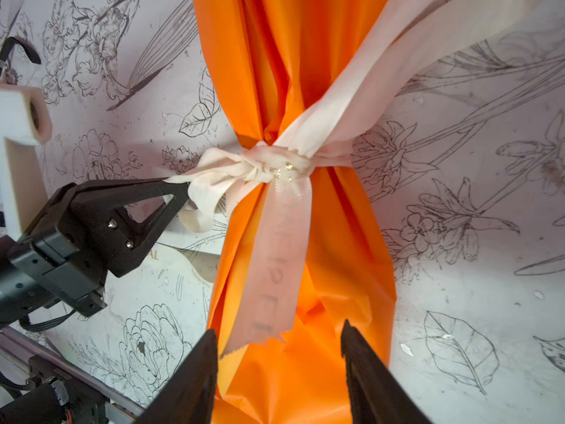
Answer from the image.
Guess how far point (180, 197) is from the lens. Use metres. about 0.204 m
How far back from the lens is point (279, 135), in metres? about 0.116 m
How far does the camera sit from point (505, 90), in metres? about 0.127 m
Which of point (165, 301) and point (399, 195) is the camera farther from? point (165, 301)
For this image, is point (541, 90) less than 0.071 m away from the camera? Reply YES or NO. NO
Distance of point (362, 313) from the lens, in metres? about 0.122 m
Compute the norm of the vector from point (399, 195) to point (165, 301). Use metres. about 0.245 m
